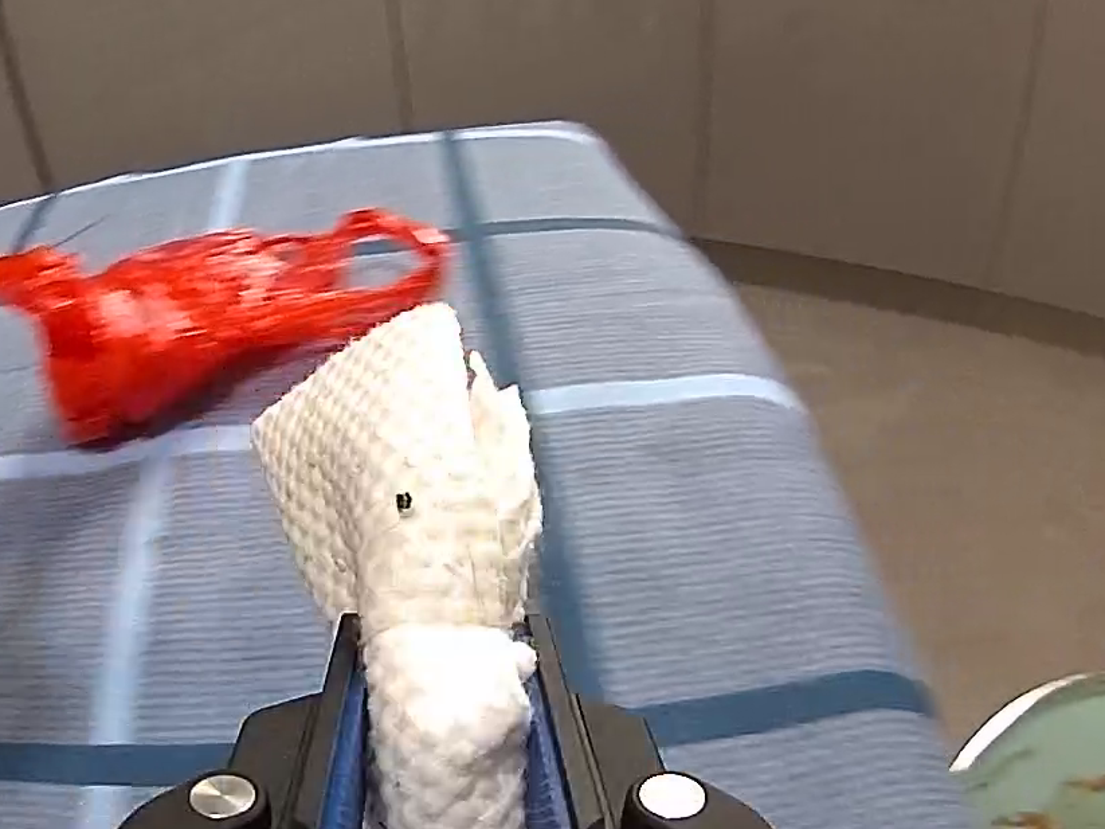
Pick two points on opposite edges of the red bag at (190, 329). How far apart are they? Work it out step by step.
Actual size ~ 12.0 cm
Edge pixels: (43, 347), (421, 303)
Apparent size = sqrt((421 - 43)**2 + (347 - 303)**2) = 381 px
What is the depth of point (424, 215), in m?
0.33
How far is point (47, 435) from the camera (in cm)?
25.1
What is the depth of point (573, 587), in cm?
18.7
